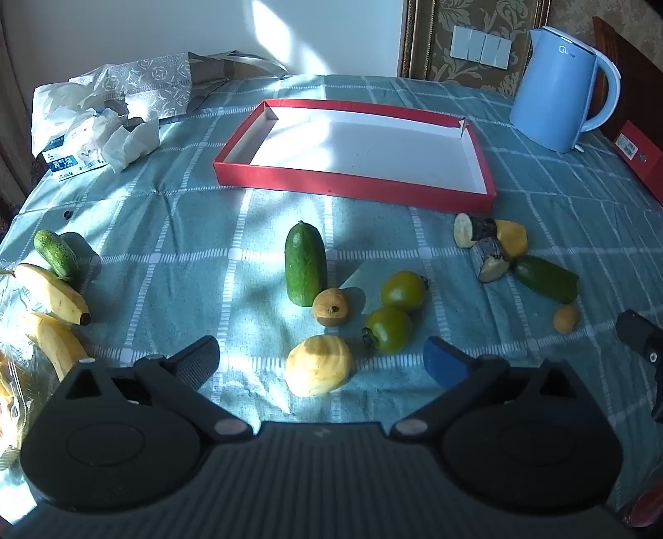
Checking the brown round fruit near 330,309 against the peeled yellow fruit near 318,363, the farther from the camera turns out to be the brown round fruit.
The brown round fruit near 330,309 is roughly 1.1 in across.
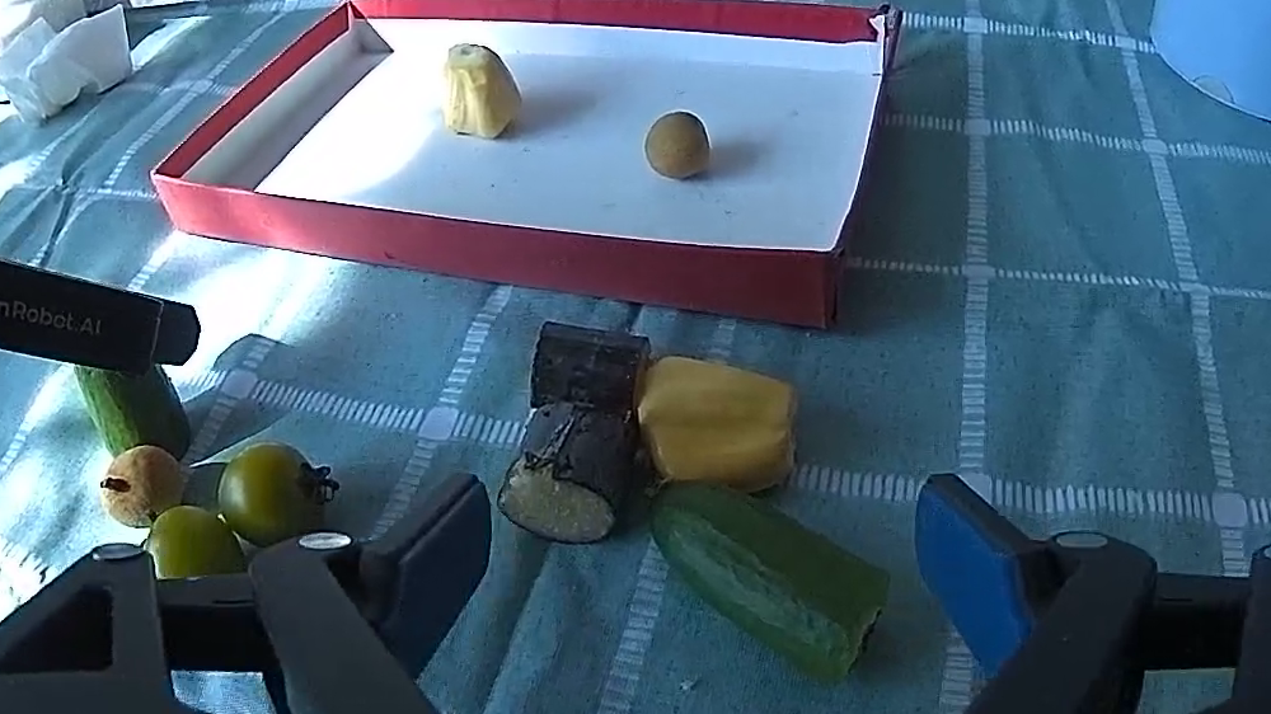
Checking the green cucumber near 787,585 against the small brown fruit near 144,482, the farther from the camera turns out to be the small brown fruit.
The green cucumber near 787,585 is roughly 1.2 in across.
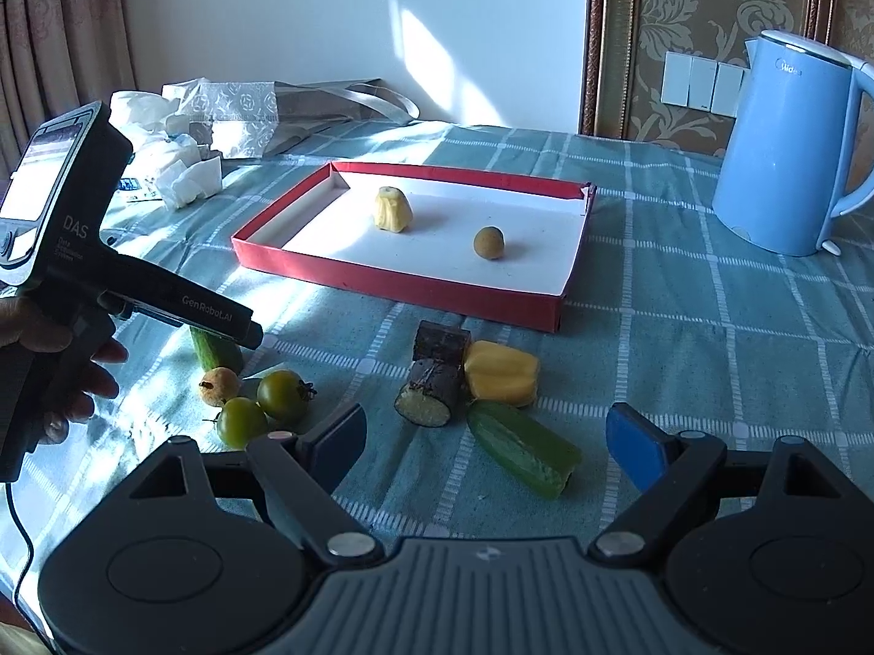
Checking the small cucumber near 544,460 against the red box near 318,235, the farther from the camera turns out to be the red box.
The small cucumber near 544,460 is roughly 1.3 in across.
